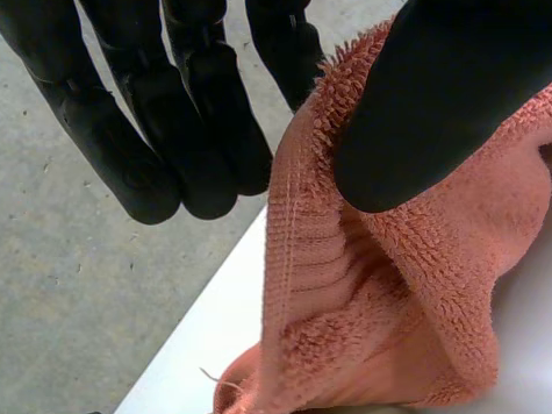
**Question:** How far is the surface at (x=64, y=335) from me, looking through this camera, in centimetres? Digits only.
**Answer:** 56.7

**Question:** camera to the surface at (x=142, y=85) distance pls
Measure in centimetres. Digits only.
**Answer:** 12.0

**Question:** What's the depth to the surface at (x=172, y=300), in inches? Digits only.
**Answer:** 24.6

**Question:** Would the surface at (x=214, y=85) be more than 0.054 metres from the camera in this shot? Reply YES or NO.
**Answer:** YES

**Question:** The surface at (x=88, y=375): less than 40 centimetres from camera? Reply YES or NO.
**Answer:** NO

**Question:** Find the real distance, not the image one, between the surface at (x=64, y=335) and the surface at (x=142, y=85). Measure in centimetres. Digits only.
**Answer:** 54.3

